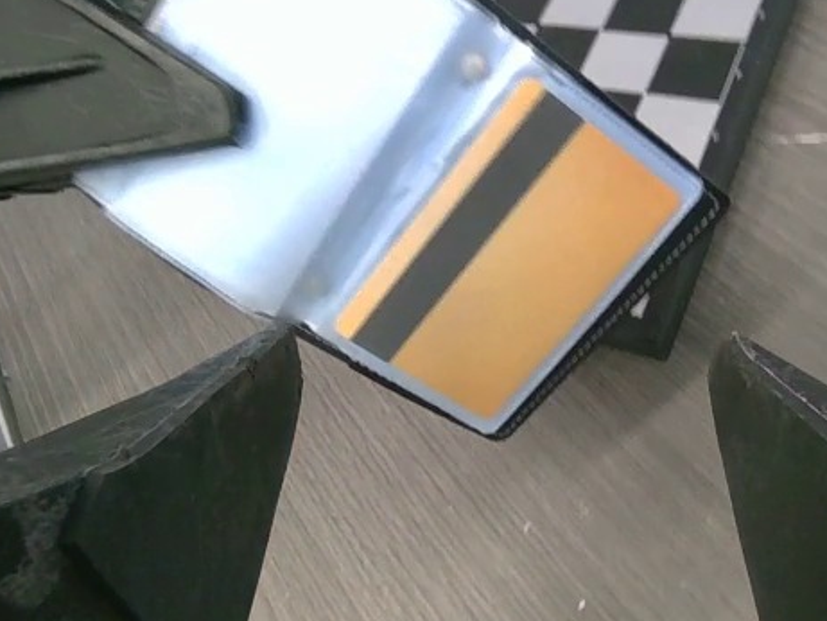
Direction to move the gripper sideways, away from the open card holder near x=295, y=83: right.
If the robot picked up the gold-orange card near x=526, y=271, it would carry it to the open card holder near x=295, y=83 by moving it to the left in the frame.
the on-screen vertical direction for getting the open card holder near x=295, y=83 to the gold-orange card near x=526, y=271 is down
